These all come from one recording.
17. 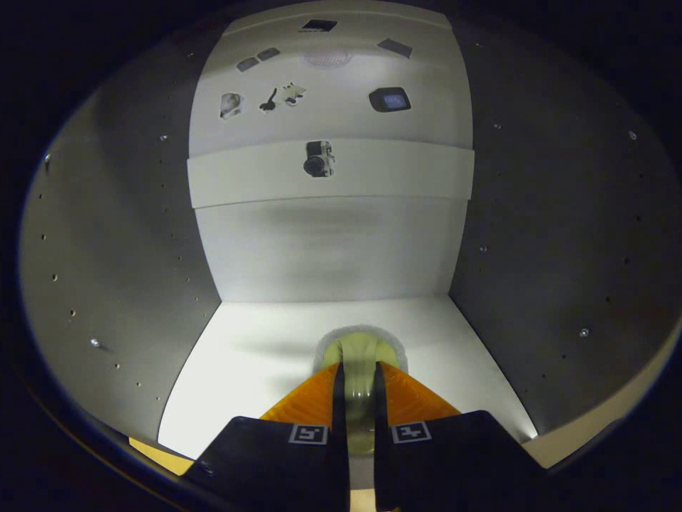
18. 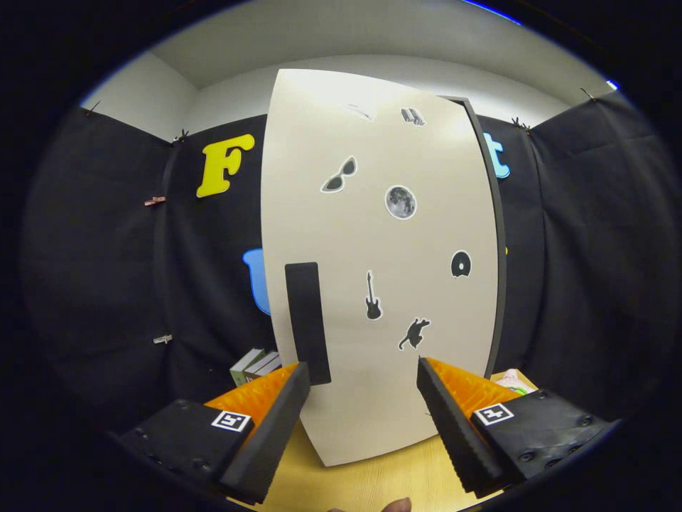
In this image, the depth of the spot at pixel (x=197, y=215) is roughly 773mm.
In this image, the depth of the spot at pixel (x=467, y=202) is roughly 307mm.
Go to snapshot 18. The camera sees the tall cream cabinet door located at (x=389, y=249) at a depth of 277mm.
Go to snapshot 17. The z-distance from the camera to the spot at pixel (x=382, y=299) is 326mm.
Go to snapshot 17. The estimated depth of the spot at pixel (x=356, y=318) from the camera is 293mm.
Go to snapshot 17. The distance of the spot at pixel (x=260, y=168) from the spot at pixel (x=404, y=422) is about 283mm.
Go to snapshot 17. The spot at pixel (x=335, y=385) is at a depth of 106mm.
